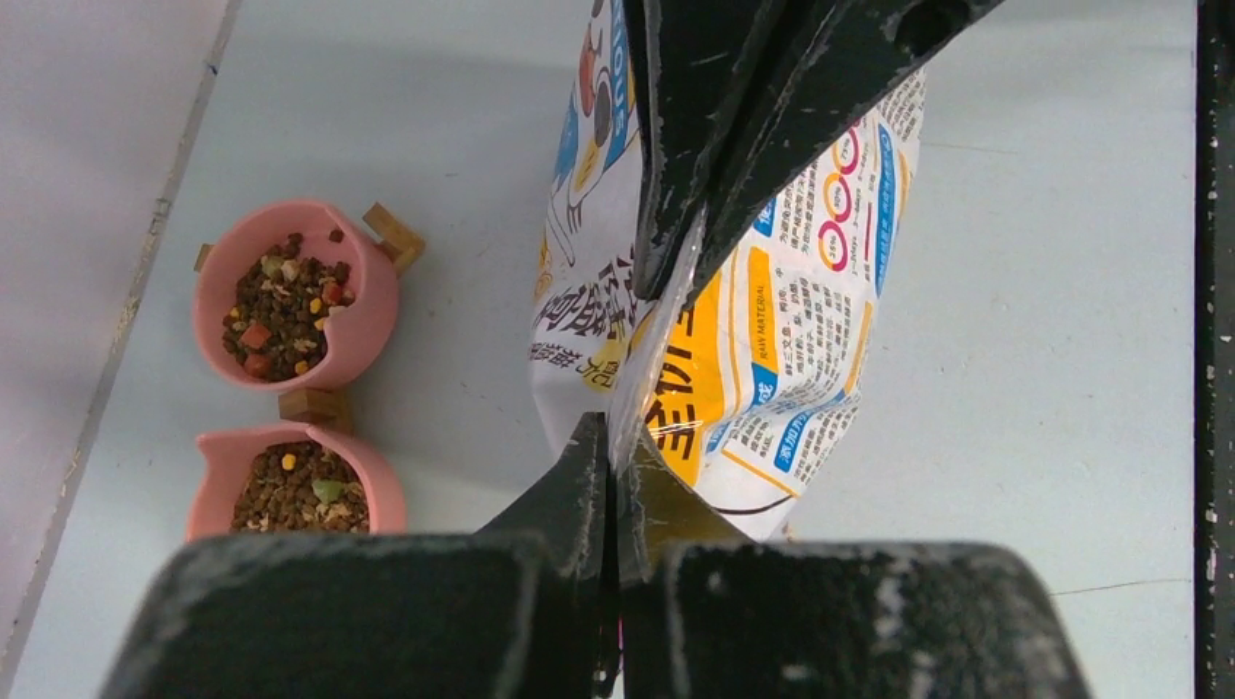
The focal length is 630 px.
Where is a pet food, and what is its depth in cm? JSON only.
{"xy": [284, 305], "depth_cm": 41.1}
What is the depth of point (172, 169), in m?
0.520
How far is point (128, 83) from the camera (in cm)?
48.4
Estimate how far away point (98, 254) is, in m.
0.478
